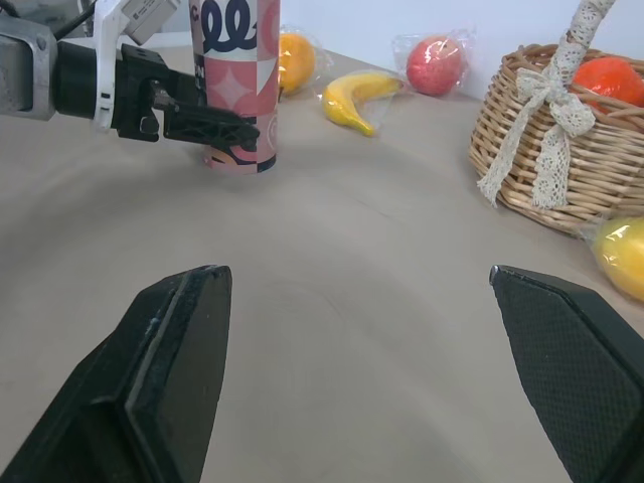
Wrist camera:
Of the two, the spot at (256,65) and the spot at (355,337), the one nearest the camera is the spot at (355,337).
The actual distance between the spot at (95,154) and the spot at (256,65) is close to 16.3cm.
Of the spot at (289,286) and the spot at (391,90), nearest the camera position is the spot at (289,286).
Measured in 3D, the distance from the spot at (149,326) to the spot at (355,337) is 15.4cm.
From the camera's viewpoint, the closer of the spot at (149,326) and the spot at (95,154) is the spot at (149,326).
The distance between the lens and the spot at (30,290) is 21.3cm.
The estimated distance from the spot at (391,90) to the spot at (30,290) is 48.3cm.
